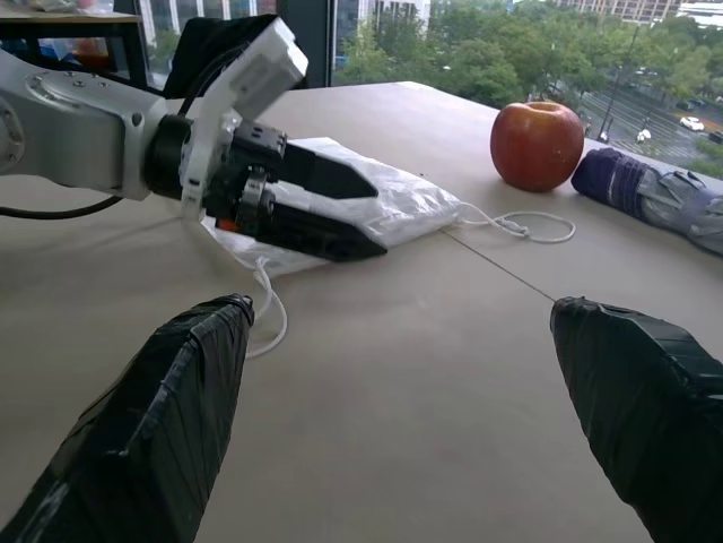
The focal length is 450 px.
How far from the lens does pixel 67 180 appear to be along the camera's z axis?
24.2 cm

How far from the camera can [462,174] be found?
479 mm

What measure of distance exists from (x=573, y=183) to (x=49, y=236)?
0.471m

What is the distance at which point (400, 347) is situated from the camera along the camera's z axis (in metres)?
0.243

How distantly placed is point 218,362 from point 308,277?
20.7 centimetres

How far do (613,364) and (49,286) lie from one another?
0.300 metres

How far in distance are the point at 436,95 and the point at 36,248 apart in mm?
685

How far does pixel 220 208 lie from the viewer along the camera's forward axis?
9.95 inches

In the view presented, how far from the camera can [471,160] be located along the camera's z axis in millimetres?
518

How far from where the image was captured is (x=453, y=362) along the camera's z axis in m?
0.236

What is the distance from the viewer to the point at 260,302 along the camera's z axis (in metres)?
0.265

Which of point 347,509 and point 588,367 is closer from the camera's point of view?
point 588,367

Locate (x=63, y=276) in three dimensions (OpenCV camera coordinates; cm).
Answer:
(-18.4, 0.4, 27.7)

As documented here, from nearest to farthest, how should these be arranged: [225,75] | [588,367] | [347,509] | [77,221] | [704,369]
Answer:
1. [704,369]
2. [588,367]
3. [347,509]
4. [225,75]
5. [77,221]

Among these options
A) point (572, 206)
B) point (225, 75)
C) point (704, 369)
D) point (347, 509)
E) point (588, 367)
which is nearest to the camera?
point (704, 369)

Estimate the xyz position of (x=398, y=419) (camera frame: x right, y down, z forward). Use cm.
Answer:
(2.0, 6.8, 20.3)

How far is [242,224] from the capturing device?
0.254 meters

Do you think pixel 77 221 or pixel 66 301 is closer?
pixel 66 301

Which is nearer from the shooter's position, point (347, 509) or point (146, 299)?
point (347, 509)

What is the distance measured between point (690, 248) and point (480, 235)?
0.179m

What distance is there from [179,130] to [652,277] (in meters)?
0.338

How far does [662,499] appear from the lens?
65 mm

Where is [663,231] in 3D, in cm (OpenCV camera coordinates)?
(27.6, -3.5, 39.2)
